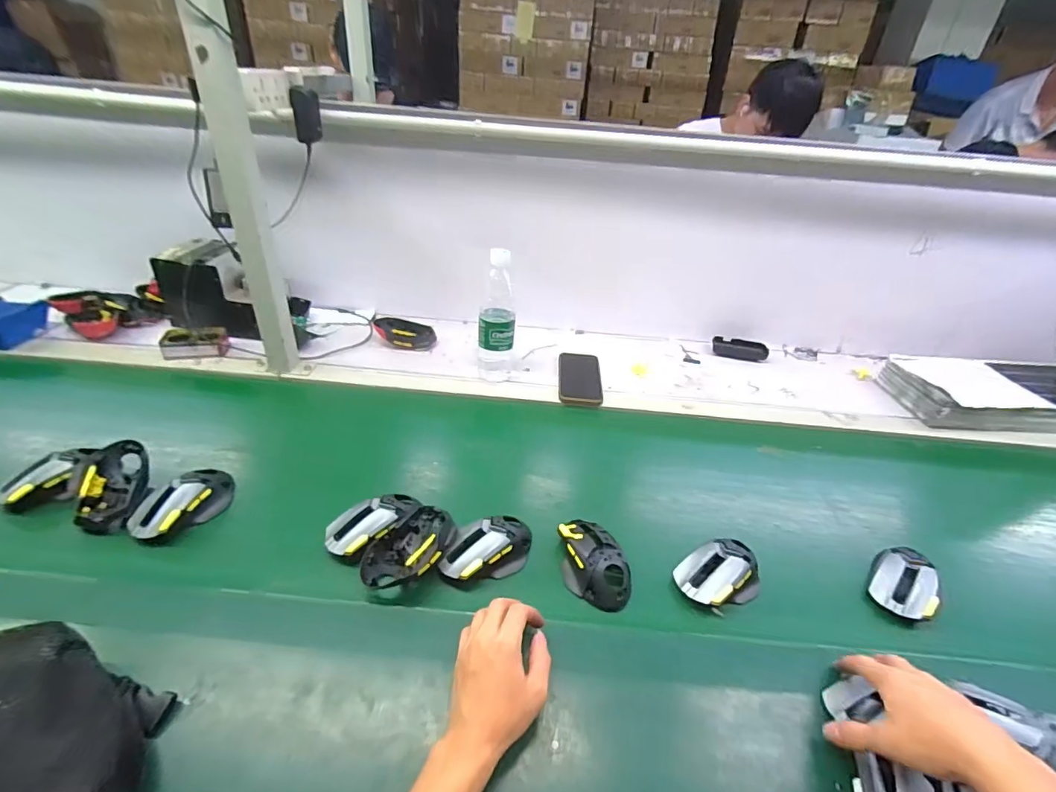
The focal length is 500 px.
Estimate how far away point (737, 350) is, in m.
1.033
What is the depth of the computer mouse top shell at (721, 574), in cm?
57.9
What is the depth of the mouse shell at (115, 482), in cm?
62.5
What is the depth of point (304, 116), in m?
0.798
